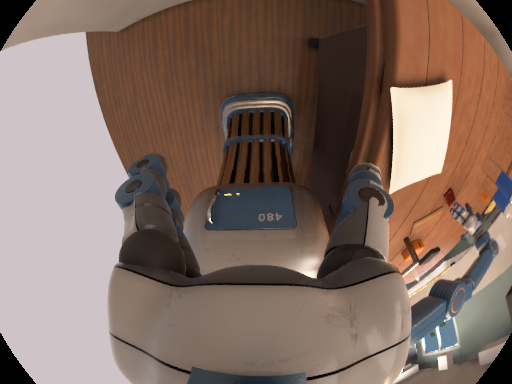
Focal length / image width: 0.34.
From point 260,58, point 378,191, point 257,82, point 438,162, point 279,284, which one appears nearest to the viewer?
point 279,284

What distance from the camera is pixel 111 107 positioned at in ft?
3.387

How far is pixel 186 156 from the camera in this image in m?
1.385

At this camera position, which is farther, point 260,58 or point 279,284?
point 260,58

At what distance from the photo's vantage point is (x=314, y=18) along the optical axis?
0.675m

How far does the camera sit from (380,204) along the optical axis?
0.067 metres

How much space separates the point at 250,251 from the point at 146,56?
1.420 m

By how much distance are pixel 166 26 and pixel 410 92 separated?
137.0cm

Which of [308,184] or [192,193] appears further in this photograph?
[192,193]

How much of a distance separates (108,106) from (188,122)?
826mm

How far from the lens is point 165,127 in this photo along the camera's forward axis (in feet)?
3.956

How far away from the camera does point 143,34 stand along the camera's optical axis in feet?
2.276

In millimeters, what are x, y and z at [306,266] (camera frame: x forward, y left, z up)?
(279, -88, -130)

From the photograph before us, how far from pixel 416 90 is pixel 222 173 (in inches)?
23.41

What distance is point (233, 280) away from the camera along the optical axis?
3.5 cm

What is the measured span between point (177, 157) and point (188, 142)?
0.190 m

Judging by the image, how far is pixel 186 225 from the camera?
0.362 meters

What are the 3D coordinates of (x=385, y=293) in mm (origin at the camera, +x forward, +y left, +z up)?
(30, -32, -25)

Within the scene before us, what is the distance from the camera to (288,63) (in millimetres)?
909

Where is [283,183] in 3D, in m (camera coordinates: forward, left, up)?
(0.442, -0.070, 0.022)

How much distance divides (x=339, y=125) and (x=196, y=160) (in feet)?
3.702

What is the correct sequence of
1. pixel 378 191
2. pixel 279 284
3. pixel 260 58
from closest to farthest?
pixel 279 284 < pixel 378 191 < pixel 260 58
